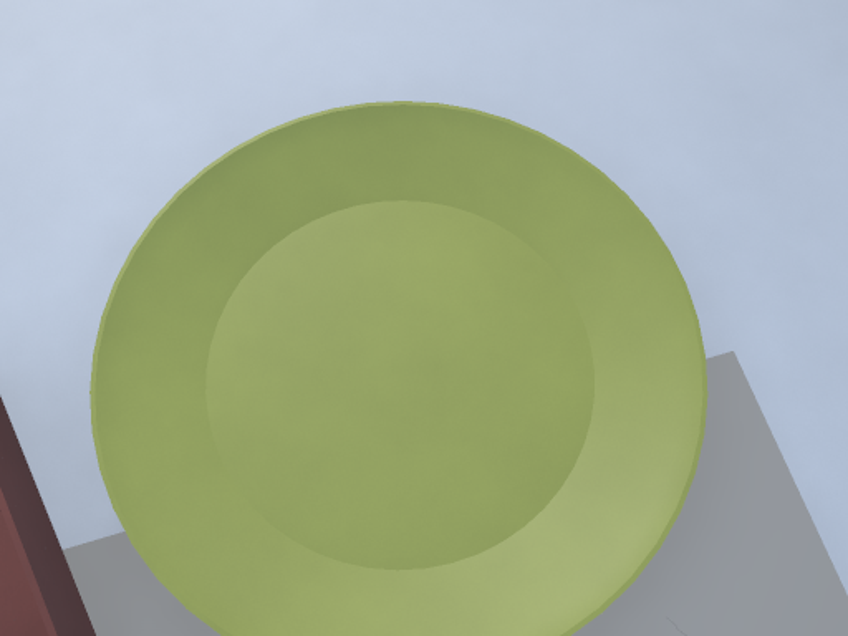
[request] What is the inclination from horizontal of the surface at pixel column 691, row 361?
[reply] Roughly 32 deg
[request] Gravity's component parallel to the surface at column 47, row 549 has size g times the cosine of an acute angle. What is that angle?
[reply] Roughly 0 deg
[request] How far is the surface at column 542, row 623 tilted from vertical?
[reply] Roughly 62 deg
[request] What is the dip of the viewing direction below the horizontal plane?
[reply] Roughly 68 deg
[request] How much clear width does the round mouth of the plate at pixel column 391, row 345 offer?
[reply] Roughly 0.20 m
